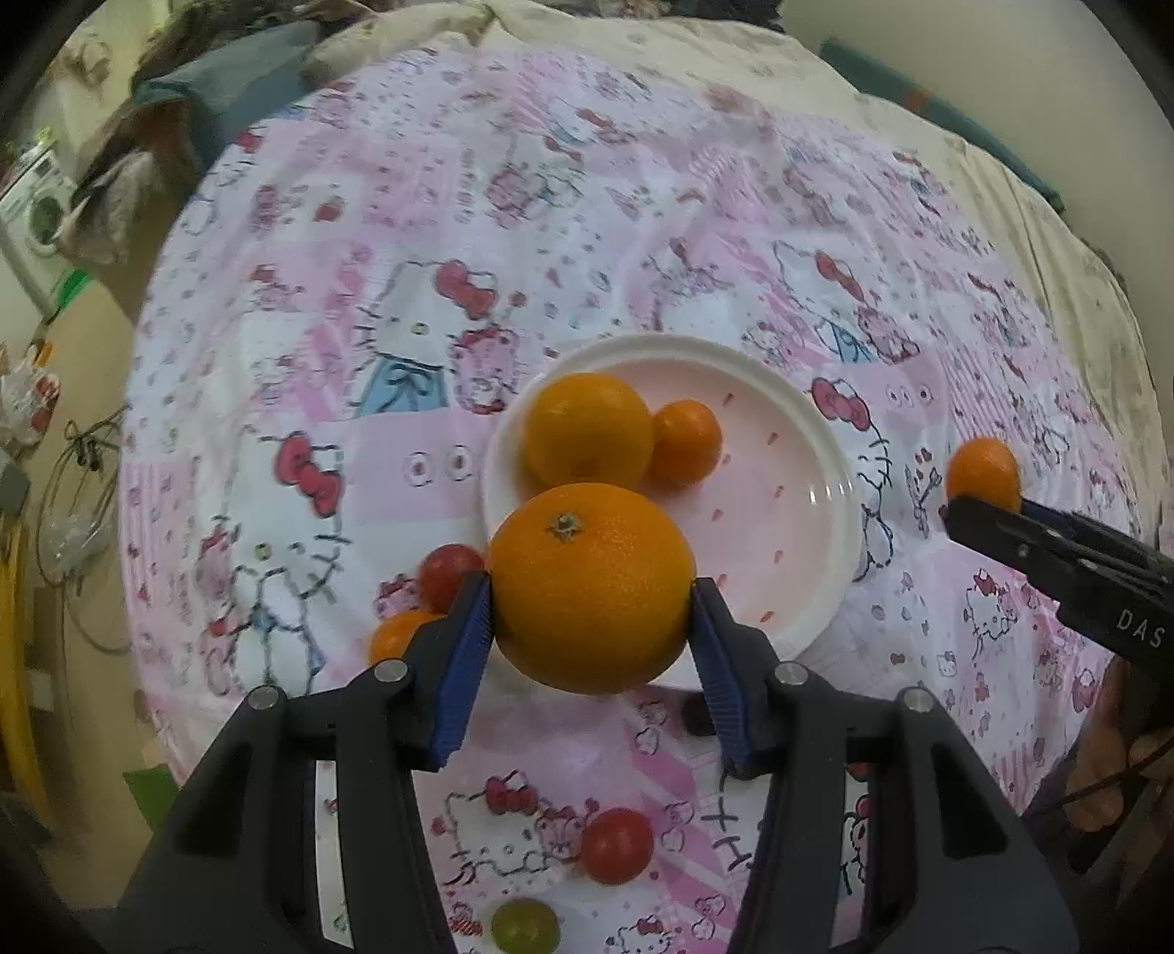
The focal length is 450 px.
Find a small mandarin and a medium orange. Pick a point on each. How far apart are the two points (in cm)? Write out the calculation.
Small mandarin: at (686, 442), depth ≈ 22.2 cm
Medium orange: at (588, 430), depth ≈ 19.9 cm
Difference in the image plane ≈ 4.9 cm
Depth difference = 22.2 - 19.9 = 2.3 cm
Straight-line distance = √(difference in the image plane² + depth difference²) = √(4.9² + 2.3²) = 5.4 cm
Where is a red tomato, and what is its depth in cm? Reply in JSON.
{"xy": [616, 845], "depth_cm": 13.7}
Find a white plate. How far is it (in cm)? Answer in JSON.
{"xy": [829, 456], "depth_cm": 23.6}
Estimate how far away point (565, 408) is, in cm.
20.1
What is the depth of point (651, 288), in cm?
29.9
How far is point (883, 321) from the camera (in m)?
0.32
